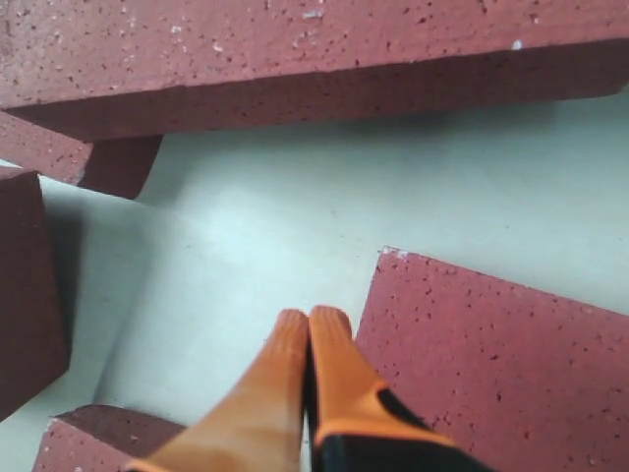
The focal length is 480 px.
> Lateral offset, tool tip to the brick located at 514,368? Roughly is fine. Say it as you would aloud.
right: three inches
